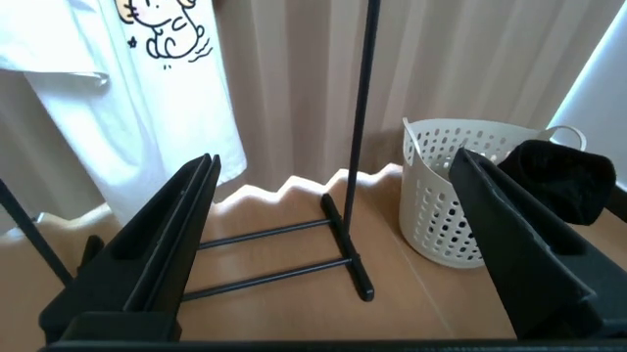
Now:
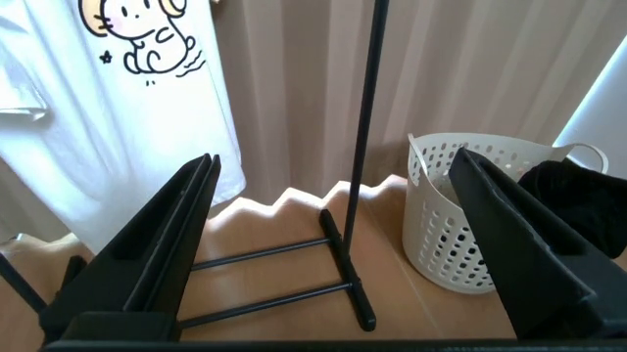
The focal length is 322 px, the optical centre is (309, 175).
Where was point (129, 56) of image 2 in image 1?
[151, 41]
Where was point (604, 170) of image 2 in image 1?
[583, 148]
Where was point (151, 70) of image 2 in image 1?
[168, 55]
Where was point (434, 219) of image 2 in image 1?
[427, 196]
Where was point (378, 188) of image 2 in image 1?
[377, 175]
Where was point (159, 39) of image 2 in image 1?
[174, 27]
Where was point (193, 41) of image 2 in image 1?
[202, 30]
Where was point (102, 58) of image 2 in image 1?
[129, 43]
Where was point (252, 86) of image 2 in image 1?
[257, 74]
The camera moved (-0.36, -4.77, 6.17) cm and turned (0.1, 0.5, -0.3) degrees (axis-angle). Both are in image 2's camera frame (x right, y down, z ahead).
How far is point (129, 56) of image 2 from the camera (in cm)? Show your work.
In image 1: (151, 41)
Lens distortion: small
Corrected for the turn = (151, 41) rotated by (-0.1, -0.5, 0.3) degrees = (148, 40)
Shift in x = 148 − 129 = 19 px
Pixels from centre = 148 − 309 = -161 px
Depth = (focal length × move right − pixels from centre × move ahead) / shift = (322 × (-0.36) − (-161) × 6.17) / 19 = (-115.92 − (-993.37)) / 19 = 877.45 / 19 = 46.2 cm
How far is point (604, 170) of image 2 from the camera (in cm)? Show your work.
In image 1: (583, 148)
Lens distortion: too large to triangulate
Depth by eye ≈ 70.8 cm
